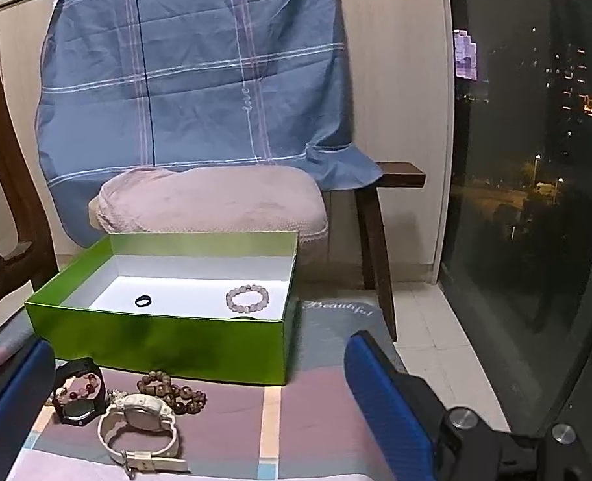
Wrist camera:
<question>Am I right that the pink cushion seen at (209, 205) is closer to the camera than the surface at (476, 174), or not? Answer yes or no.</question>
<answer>Yes.</answer>
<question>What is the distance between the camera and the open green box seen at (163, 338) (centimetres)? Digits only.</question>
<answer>34</answer>
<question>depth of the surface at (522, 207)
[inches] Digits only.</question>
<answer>35</answer>
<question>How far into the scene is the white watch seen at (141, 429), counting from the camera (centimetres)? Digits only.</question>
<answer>29</answer>
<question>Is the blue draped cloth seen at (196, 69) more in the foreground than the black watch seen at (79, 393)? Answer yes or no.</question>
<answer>No.</answer>
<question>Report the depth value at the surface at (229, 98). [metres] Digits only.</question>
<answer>1.09</answer>
